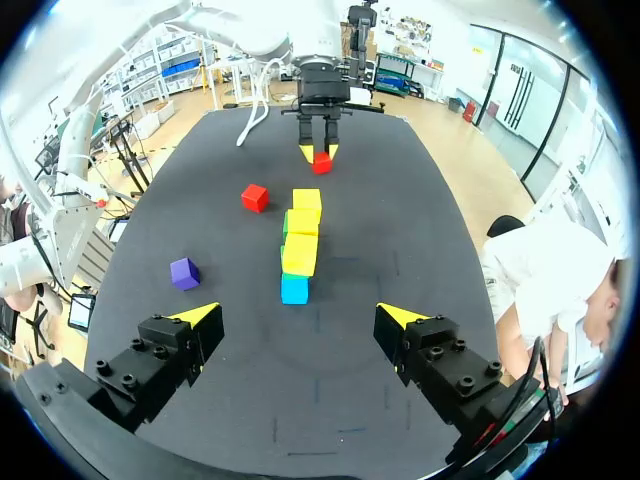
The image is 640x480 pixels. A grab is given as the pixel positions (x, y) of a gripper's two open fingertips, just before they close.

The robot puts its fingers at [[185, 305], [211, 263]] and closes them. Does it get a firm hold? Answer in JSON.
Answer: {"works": false, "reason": "slips"}

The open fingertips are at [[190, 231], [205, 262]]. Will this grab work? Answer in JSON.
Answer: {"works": false, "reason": "misses"}

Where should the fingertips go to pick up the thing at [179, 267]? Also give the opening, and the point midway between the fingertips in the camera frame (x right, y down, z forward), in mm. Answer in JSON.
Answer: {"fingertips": [[166, 271], [212, 282]], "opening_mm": 83, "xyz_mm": [-164, 61, 256]}

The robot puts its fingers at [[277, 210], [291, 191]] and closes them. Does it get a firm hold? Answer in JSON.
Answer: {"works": false, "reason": "misses"}

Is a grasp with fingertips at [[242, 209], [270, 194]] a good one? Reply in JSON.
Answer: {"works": true}

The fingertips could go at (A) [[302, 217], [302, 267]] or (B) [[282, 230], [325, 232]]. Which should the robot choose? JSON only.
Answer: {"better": "B", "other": "too_narrow"}

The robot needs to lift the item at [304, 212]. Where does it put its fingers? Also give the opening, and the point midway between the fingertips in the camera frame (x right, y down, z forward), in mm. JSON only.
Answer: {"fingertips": [[279, 237], [326, 240]], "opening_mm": 53, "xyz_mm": [-4, 7, 237]}

